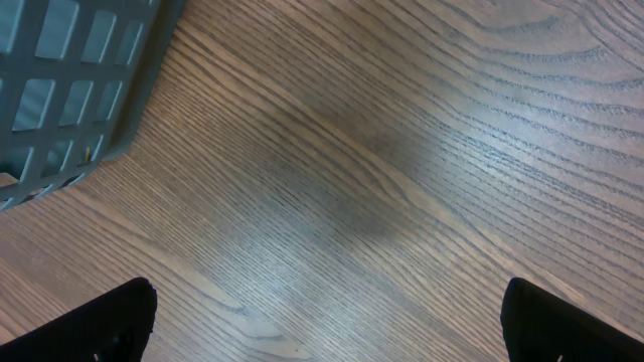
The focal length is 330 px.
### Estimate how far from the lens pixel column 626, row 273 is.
Estimated at 210 mm.

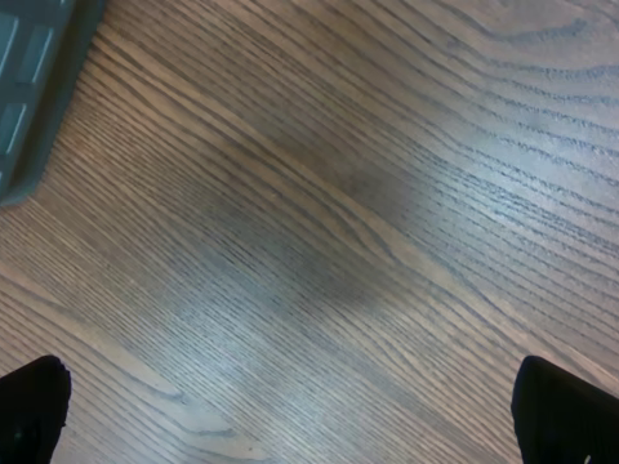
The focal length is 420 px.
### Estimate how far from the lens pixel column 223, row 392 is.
Estimated at 260 mm.

